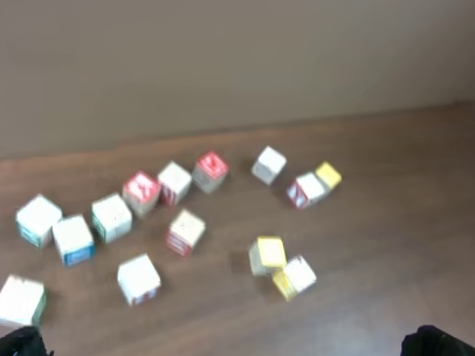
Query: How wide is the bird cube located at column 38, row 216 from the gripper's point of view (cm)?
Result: 3.5 cm
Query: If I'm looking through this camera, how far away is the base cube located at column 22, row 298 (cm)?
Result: 31.9 cm
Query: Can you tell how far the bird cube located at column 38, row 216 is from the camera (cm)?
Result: 35.9 cm
